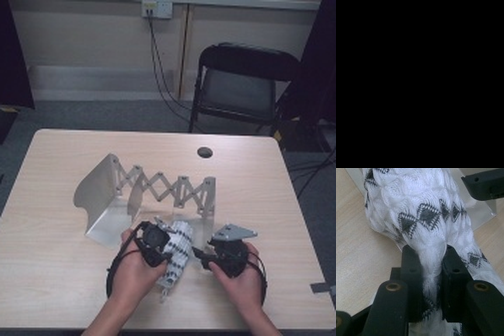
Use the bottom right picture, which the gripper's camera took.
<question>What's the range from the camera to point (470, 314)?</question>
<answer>7.1cm from the camera.</answer>
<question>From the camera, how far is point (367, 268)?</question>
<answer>13.4cm, roughly.</answer>
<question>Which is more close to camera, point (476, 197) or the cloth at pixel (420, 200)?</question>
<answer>The cloth at pixel (420, 200) is nearer the lens.</answer>
